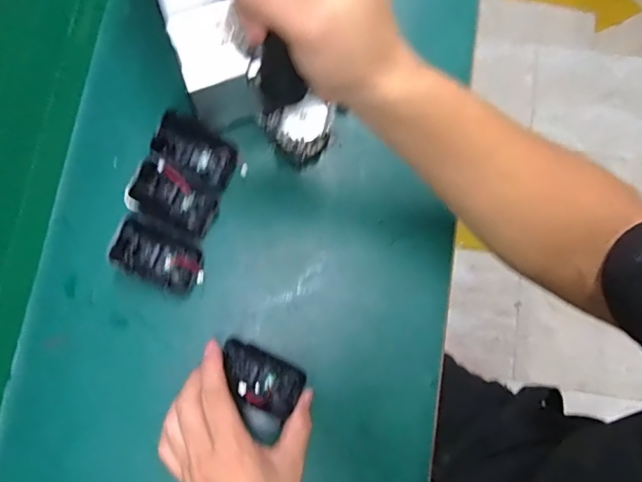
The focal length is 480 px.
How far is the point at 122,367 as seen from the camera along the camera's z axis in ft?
1.22

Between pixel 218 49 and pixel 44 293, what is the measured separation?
0.24m

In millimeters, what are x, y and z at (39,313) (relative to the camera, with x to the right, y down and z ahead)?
(-231, 60, 365)

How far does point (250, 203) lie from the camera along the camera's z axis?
0.41 meters

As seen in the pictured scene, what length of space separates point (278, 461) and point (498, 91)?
1.29m

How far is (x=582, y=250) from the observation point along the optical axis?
1.119 ft

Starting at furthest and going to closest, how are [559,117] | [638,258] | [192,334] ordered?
[559,117], [192,334], [638,258]

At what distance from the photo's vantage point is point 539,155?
1.096 ft

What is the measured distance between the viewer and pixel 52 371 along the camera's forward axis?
357 millimetres

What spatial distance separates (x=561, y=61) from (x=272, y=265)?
1.27 meters

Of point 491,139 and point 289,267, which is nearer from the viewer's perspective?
point 491,139

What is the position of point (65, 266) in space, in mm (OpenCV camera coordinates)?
(-214, 21, 378)

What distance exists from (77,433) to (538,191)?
1.253 ft

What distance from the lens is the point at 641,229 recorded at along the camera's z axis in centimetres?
32.5

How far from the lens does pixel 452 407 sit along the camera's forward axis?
0.52 metres

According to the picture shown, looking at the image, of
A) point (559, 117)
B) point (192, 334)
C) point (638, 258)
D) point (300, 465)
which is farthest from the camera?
point (559, 117)

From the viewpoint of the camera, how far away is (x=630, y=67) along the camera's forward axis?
1393 mm

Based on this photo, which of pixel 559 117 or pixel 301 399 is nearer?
pixel 301 399

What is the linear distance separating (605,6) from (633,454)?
1.53m

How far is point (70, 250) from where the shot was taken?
1.251 ft

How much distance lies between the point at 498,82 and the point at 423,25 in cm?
97.5

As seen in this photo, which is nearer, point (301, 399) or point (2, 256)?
point (301, 399)

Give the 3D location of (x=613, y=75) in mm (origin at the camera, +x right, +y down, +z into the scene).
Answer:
(749, -420, 1375)
